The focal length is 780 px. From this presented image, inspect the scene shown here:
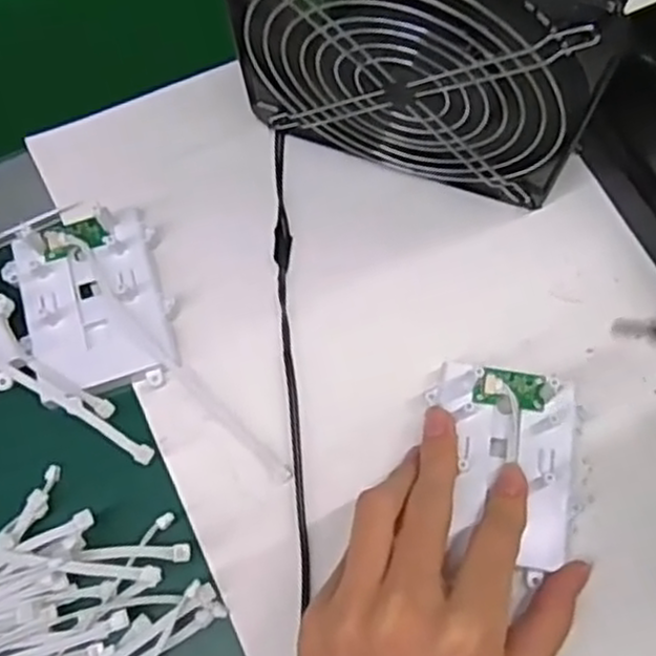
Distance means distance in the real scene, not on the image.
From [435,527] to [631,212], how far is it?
183 millimetres

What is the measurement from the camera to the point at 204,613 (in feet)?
1.071

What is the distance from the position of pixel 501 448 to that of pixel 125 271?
0.610ft

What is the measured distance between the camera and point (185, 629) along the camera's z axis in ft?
1.063

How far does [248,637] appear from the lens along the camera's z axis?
12.73 inches

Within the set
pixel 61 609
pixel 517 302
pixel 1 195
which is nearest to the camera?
pixel 61 609

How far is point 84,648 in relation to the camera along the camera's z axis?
0.324 metres

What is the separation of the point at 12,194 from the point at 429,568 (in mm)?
288

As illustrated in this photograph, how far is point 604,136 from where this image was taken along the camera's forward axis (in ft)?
1.199

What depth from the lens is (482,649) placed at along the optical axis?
0.252 metres

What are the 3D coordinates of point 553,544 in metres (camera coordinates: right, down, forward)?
(0.093, 0.088, 0.323)

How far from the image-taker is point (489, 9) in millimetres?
256

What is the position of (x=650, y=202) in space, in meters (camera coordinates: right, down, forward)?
(0.151, -0.059, 0.353)

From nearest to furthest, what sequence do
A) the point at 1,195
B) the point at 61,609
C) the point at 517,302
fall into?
the point at 61,609
the point at 517,302
the point at 1,195

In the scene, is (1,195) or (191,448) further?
(1,195)

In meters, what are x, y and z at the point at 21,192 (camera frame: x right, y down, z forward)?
(-0.161, -0.072, 0.421)

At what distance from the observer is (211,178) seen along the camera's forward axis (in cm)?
39.5

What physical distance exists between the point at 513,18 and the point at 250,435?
0.202m

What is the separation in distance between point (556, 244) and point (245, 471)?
0.595ft

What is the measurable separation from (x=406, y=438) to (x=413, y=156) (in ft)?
0.419

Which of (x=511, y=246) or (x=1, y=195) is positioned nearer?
(x=511, y=246)

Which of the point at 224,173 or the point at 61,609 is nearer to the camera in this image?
the point at 61,609

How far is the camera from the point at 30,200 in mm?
423
